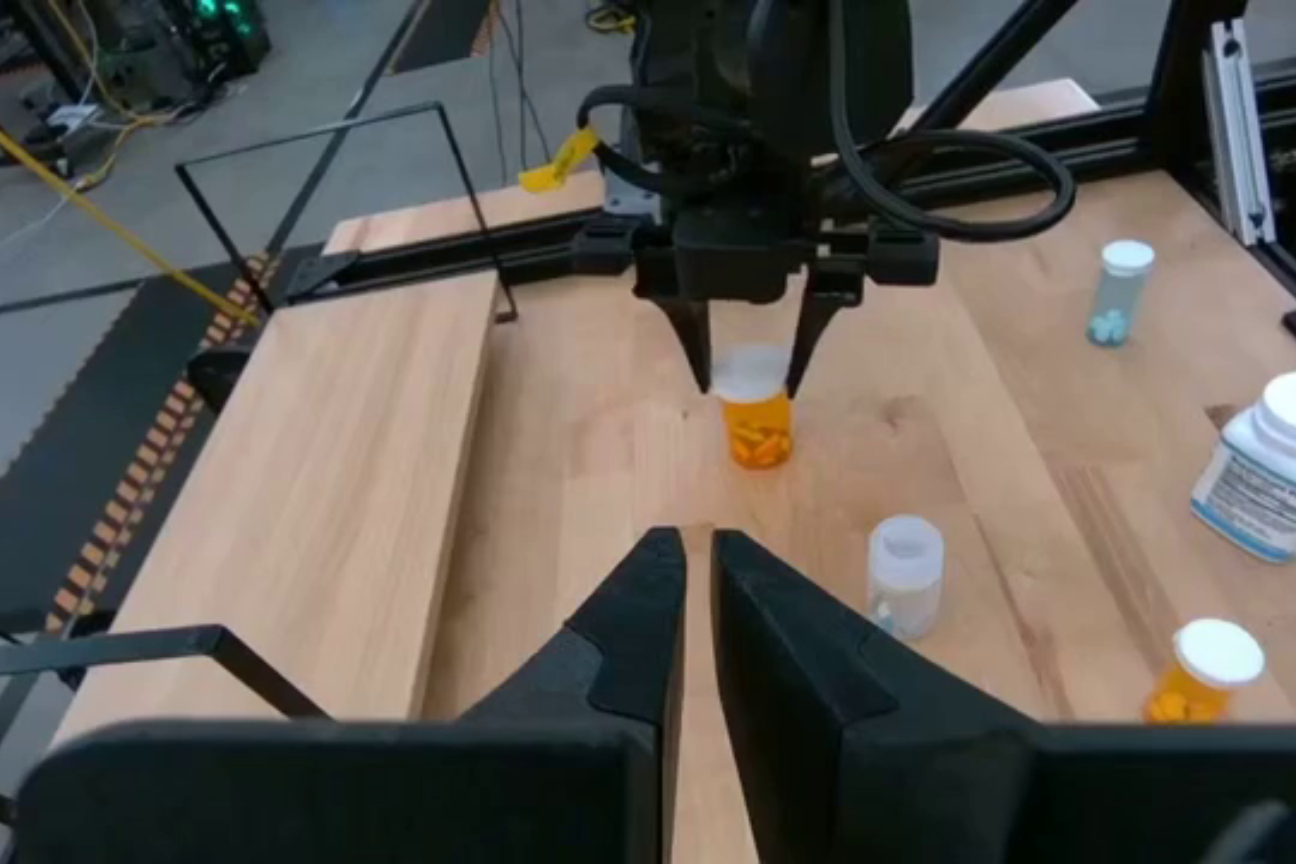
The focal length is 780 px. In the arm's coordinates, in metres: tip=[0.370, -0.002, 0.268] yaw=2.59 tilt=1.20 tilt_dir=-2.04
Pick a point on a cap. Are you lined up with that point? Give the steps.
Cap: at (1220, 656)
Where the gripper would land if lowered straight down: below the image
Error right in the image ≈ 0.173 m
Error up in the image ≈ 0.091 m
Image right, in the arm's axes = (cos(yaw), sin(yaw)) = (cos(2.59), sin(2.59)) = (-0.852, 0.524)
Image up, in the arm's axes = (-sin(yaw), cos(yaw)) = (-0.524, -0.852)
Move = error right · image right + error up · image up = 0.173 · (-0.852, 0.524) + 0.091 · (-0.524, -0.852) = (-0.195, 0.013) m
Goal = tip + move = (0.370, -0.002) + (-0.195, 0.013) = (0.175, 0.011) m
Length of the move = √((-0.195)² + 0.013²) = 0.195 m
Lined up (within 0.02 m)? 0.195 ≥ 0.02, so no
